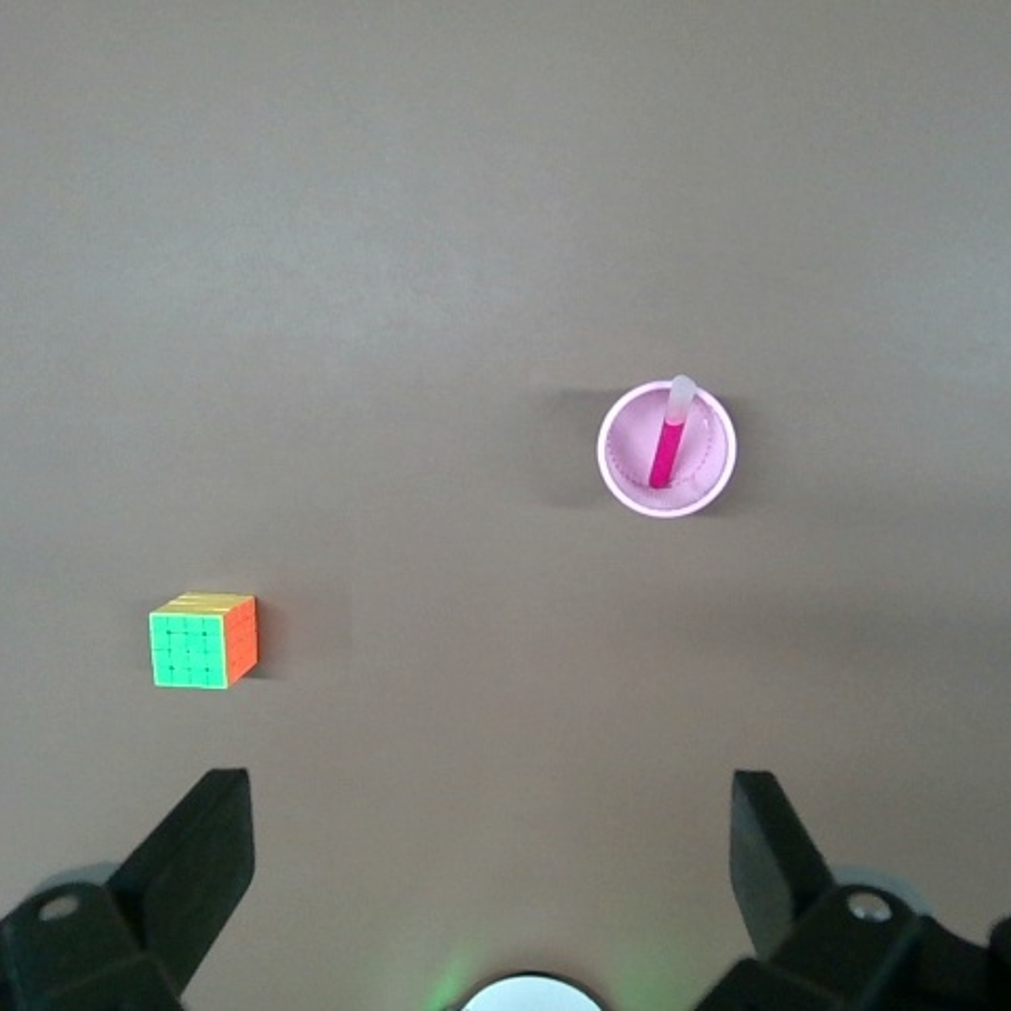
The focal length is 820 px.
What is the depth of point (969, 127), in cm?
57.4
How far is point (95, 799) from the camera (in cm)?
72.8
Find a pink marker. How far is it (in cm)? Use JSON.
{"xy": [685, 390], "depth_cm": 54.3}
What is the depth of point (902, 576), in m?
0.634
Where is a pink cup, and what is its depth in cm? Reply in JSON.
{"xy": [628, 437], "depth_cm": 62.9}
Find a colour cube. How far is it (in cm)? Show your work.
Location: (203, 632)
Edge pixels: (152, 640), (255, 640)
Apparent size = 255 - 152 = 103 px
Actual size ~ 7.7 cm
Depth = focal length * actual size / apparent size = 820 * 7.7 / 103 = 61.3 cm
